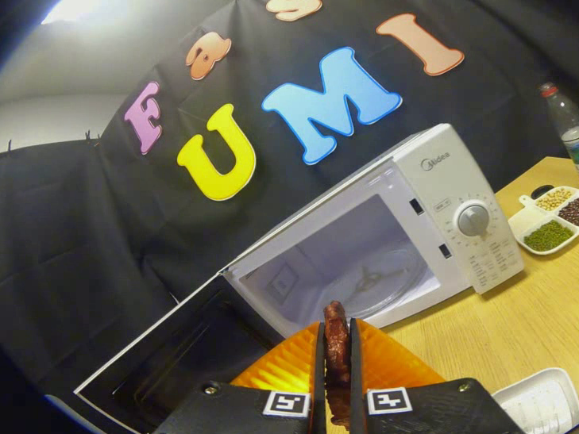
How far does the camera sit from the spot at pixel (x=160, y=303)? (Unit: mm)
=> 945 millimeters
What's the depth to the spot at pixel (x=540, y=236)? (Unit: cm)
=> 24.1 centimeters
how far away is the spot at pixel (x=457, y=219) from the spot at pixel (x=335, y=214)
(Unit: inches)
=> 5.3 inches
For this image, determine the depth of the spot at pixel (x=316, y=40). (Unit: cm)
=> 65.5 centimeters
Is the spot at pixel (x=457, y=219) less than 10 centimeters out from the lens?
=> no
